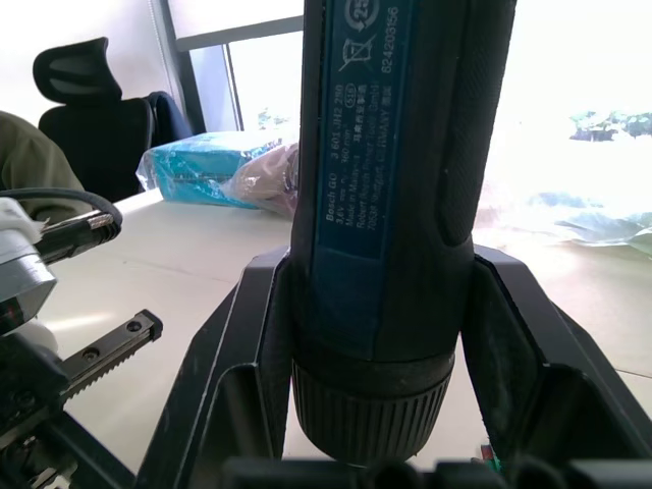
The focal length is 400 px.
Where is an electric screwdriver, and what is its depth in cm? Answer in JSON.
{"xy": [399, 106], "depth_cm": 6.0}
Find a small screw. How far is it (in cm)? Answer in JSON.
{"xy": [92, 354], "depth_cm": 16.8}
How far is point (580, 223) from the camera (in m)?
0.373
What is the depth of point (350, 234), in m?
0.068
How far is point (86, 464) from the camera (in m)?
0.137
